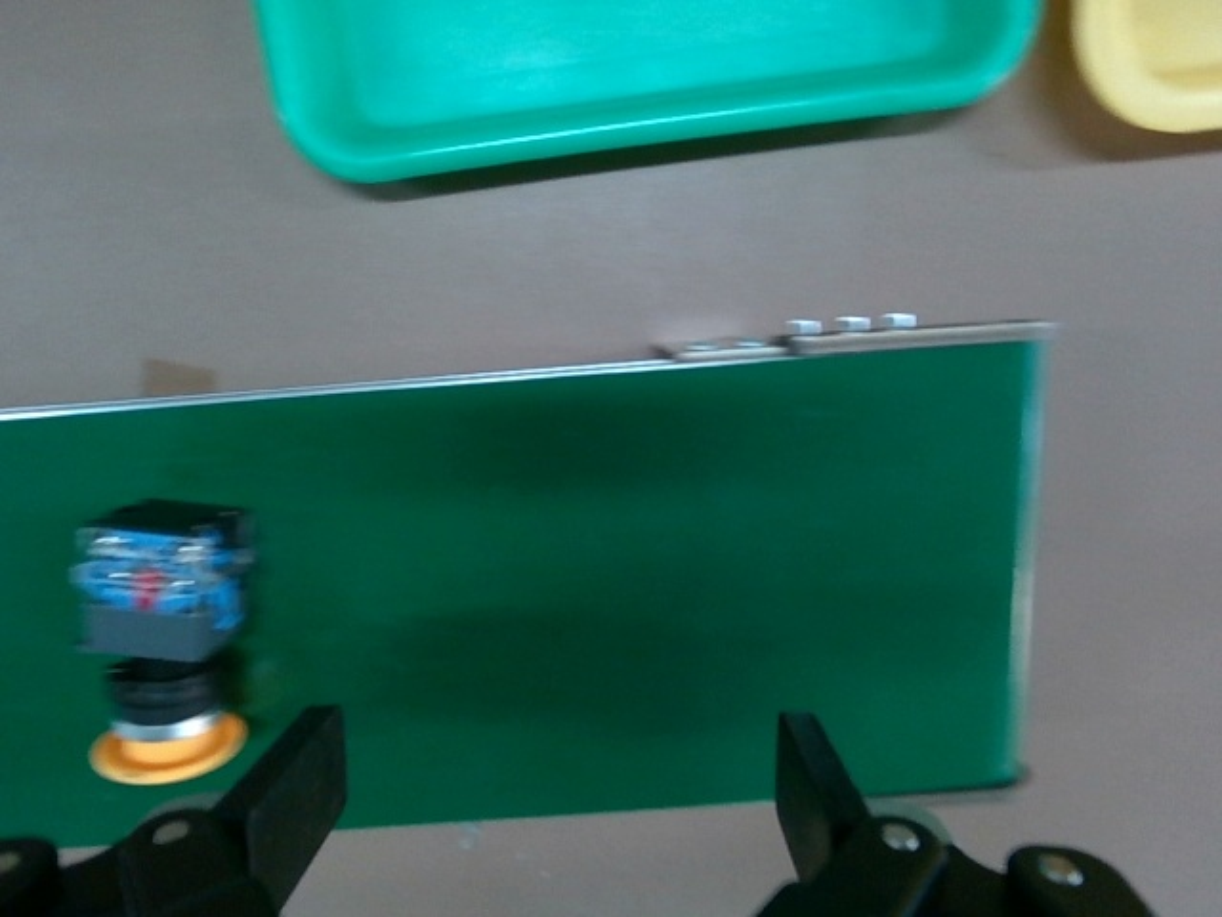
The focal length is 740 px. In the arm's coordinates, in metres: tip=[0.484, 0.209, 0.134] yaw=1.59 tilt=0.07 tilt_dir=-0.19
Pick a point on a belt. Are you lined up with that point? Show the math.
Belt: pixel (631, 554)
Spot straight below the gripper: (582, 611)
Offset right in the picture ≈ 0.015 m
Offset up in the picture ≈ 0.018 m
Picture right, in the arm's axes = (cos(yaw), sin(yaw)) = (cos(1.59), sin(1.59)) = (-0.019, 1.000)
Picture up, in the arm's axes = (-sin(yaw), cos(yaw)) = (-1.000, -0.019)
Move = offset right × picture right + offset up × picture up = 0.015 × (-0.019, 1.000) + 0.018 × (-1.000, -0.019) = (-0.018, 0.015) m
New position = tip + move = (0.484, 0.209) + (-0.018, 0.015) = (0.466, 0.224) m
Distance to move = √((-0.018)² + 0.015²) = 0.023 m
Lined up (within 0.02 m)? 0.023 ≥ 0.02, so no
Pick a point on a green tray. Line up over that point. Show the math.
Green tray: pixel (650, 96)
Spot straight below the gripper: (582, 611)
Offset right in the picture ≈ 0.023 m
Offset up in the picture ≈ 0.169 m
Picture right, in the arm's axes = (cos(yaw), sin(yaw)) = (cos(1.59), sin(1.59)) = (-0.019, 1.000)
Picture up, in the arm's axes = (-sin(yaw), cos(yaw)) = (-1.000, -0.019)
Move = offset right × picture right + offset up × picture up = 0.023 × (-0.019, 1.000) + 0.169 × (-1.000, -0.019) = (-0.169, 0.020) m
New position = tip + move = (0.484, 0.209) + (-0.169, 0.020) = (0.315, 0.229) m
Distance to move = √((-0.169)² + 0.020²) = 0.170 m
Lined up before the move (within 0.02 m)? 0.170 ≥ 0.02, so no
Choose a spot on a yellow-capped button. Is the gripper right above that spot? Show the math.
Yellow-capped button: pixel (163, 640)
Spot straight below the gripper: (582, 611)
Offset right in the picture ≈ -0.122 m
Offset up in the picture ≈ -0.001 m
Picture right, in the arm's axes = (cos(yaw), sin(yaw)) = (cos(1.59), sin(1.59)) = (-0.019, 1.000)
Picture up, in the arm's axes = (-sin(yaw), cos(yaw)) = (-1.000, -0.019)
Move = offset right × picture right + offset up × picture up = -0.122 × (-0.019, 1.000) + (-0.001) × (-1.000, -0.019) = (0.003, -0.122) m
New position = tip + move = (0.484, 0.209) + (0.003, -0.122) = (0.487, 0.087) m
Distance to move = √(0.003² + (-0.122)²) = 0.122 m
Lined up (within 0.02 m)? 0.122 ≥ 0.02, so no
